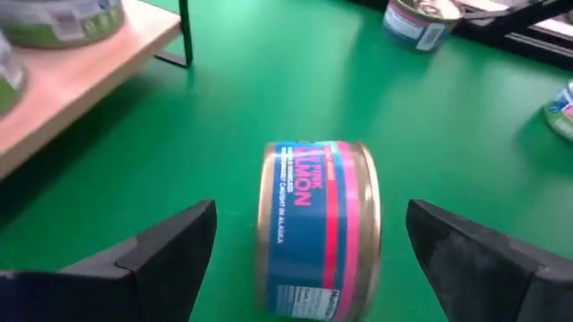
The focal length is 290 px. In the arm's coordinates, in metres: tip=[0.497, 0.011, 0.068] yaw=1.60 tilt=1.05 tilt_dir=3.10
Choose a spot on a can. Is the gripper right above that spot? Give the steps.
Can: at (320, 227)
Where the gripper would land: (315, 213)
Offset right in the picture ≈ 0.000 m
Offset up in the picture ≈ -0.009 m
Picture right, in the arm's axes = (cos(yaw), sin(yaw)) = (cos(1.60), sin(1.60)) = (-0.029, 1.000)
Picture up, in the arm's axes = (-sin(yaw), cos(yaw)) = (-1.000, -0.029)
Move = offset right × picture right + offset up × picture up = 0.000 × (-0.029, 1.000) + (-0.009) × (-1.000, -0.029) = (0.009, 0.000) m
New position = tip + move = (0.497, 0.011) + (0.009, 0.000) = (0.506, 0.011) m
Length of the move = √(0.009² + 0.000²) = 0.009 m
Lined up (within 0.02 m)? 0.009 < 0.02, so yes
